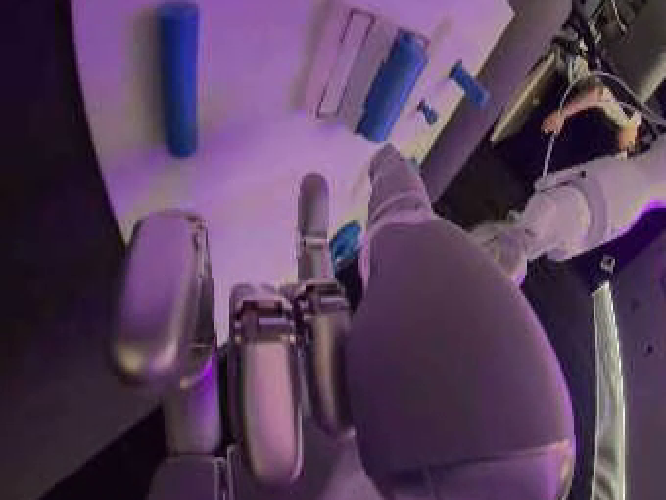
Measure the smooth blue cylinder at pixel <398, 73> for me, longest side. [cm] 6.1
